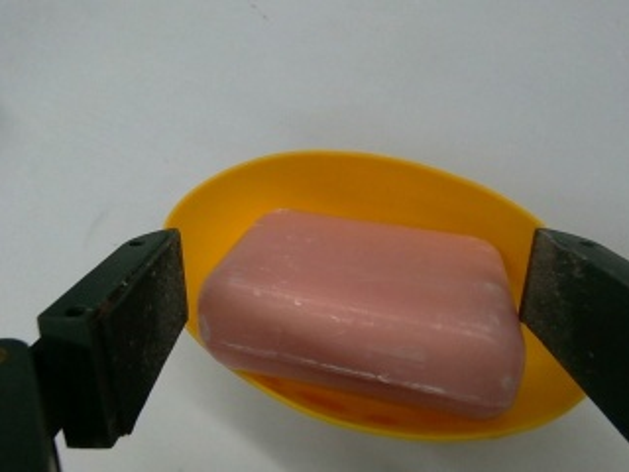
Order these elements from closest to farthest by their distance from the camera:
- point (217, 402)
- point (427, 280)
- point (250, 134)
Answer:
point (427, 280)
point (217, 402)
point (250, 134)

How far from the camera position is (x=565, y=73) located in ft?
0.632

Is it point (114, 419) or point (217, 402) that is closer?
point (114, 419)

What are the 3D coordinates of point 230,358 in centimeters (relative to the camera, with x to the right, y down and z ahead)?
(-1.8, 2.6, 9.1)

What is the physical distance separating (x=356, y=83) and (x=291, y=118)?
1.48 inches

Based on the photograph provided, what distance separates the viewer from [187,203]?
0.448 feet

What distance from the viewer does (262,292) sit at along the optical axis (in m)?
0.087

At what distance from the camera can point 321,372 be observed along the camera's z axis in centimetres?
10.1

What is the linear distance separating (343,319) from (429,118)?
14.3cm

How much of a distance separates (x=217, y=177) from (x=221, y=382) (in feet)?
0.273

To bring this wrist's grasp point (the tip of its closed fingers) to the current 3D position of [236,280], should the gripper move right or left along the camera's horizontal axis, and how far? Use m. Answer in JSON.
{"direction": "left", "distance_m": 0.026}

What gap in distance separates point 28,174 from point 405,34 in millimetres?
222

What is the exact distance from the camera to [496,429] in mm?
90

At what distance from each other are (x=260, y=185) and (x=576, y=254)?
97 mm

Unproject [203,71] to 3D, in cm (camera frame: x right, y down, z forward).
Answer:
(-6.3, -9.4, 24.3)

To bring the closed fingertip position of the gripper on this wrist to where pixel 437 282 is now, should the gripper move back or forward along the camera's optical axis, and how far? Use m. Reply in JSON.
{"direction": "back", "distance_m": 0.022}

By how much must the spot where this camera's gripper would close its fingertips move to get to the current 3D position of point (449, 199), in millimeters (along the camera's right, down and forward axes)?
(32, -18, 19)

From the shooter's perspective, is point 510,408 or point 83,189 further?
point 83,189

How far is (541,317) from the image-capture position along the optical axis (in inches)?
3.57

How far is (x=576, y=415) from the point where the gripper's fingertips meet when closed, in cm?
9.9

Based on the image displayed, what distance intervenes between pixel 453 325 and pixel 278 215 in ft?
0.182

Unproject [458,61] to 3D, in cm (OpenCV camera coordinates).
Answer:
(7.1, -8.5, 20.8)

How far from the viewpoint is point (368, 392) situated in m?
0.101

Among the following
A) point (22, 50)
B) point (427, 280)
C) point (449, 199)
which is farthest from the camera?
point (22, 50)

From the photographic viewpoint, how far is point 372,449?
151 millimetres

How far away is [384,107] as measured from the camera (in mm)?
207

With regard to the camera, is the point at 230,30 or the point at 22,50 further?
the point at 22,50
